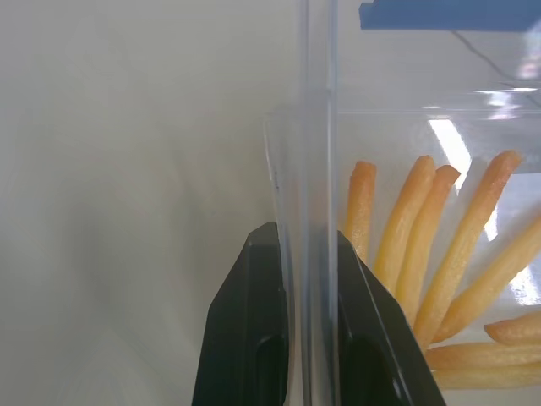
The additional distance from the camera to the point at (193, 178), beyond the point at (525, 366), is 46 millimetres.
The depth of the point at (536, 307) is 123 millimetres.
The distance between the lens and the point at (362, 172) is 133 millimetres.
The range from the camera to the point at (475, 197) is 134 millimetres.
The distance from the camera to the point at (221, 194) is 158 millimetres.
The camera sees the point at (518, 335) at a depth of 117 millimetres.
